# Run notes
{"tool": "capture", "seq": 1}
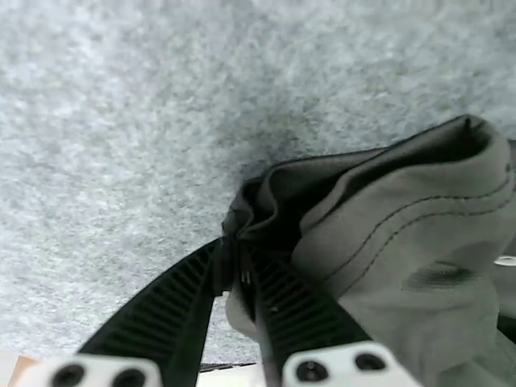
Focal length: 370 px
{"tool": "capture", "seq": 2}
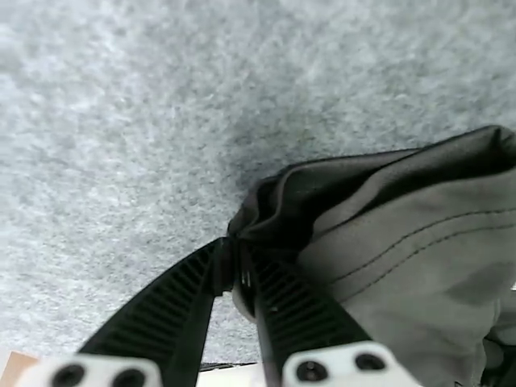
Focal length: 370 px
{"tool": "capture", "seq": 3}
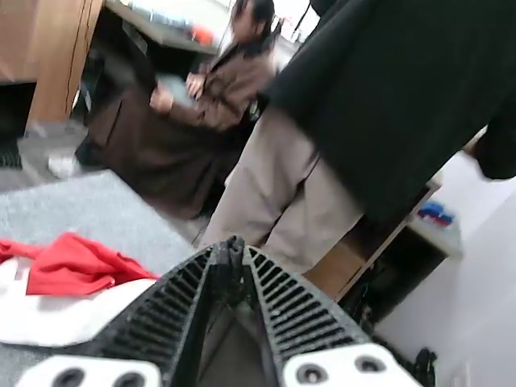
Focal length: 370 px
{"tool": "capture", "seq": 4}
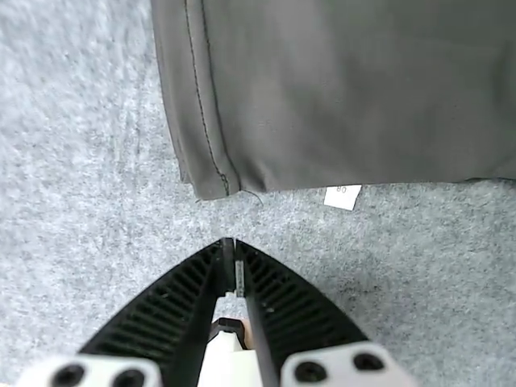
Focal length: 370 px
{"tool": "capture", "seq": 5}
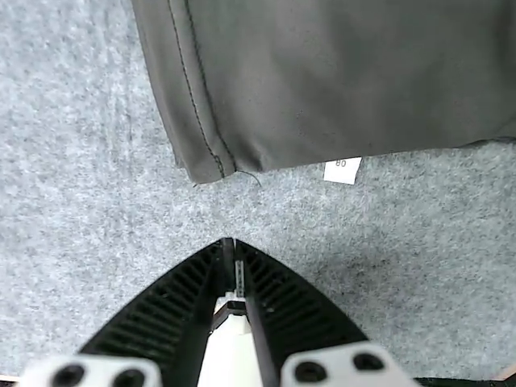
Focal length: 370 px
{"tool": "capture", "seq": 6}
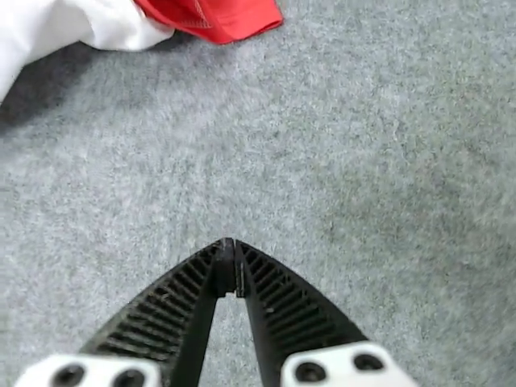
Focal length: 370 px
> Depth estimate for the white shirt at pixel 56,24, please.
0.212 metres
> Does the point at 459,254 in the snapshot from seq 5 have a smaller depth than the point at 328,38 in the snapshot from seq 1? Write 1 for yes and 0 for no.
0
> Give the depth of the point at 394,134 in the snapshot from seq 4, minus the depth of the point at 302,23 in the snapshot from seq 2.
0.087 metres
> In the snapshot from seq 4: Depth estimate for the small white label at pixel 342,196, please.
0.185 metres
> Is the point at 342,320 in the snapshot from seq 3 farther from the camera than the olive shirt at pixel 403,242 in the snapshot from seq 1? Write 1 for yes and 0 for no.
0
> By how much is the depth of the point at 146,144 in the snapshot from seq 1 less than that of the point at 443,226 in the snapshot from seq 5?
0.084 metres
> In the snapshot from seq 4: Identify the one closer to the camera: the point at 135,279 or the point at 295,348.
the point at 295,348
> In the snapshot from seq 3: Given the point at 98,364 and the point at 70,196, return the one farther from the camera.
the point at 70,196
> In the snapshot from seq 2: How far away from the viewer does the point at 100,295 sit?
0.173 metres
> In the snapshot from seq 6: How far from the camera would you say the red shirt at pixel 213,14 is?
0.233 metres
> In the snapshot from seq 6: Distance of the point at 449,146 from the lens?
0.219 metres
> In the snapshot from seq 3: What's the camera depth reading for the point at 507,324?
1.297 metres
